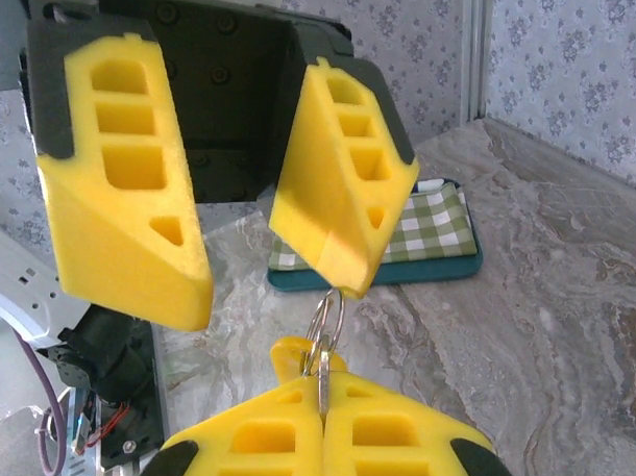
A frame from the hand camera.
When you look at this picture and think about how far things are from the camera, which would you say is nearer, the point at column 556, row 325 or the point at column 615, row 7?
It's the point at column 556, row 325.
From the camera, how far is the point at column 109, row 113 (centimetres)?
That's 8.3 cm.
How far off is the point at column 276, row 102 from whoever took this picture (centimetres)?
I'd estimate 13.6 cm.
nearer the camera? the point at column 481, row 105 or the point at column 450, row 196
The point at column 450, row 196 is in front.
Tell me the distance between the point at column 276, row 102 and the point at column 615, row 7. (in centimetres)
The distance is about 64.5 cm.
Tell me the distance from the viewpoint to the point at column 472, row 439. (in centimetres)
Estimated at 6.2 cm.
